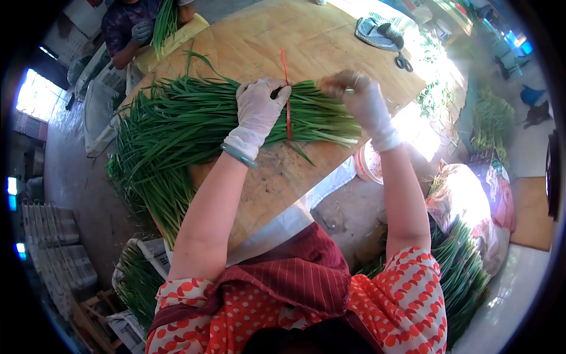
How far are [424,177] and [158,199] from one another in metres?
1.20

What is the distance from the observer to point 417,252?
19.3 centimetres

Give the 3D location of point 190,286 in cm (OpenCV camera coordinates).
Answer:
(-11.2, 12.9, 16.2)

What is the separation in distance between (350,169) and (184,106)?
0.66 m

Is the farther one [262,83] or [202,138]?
[202,138]

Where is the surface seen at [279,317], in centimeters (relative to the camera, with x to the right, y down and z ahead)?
(-0.7, 17.2, 17.2)

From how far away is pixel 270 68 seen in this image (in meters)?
0.39

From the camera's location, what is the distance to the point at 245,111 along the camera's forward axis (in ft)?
0.88

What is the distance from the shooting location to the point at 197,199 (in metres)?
0.24

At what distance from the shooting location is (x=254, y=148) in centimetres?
26.3

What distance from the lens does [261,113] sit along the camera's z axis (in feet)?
0.83

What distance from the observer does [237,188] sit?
0.869 feet

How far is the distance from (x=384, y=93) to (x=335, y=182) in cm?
48.6

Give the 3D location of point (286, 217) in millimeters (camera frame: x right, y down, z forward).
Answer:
(2, 85, 371)

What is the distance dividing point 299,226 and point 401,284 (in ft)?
0.78

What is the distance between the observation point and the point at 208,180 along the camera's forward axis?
0.800ft

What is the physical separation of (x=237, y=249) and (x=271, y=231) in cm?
8.5

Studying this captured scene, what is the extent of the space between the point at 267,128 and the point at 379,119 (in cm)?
16.3

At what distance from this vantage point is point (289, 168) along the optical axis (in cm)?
35.9
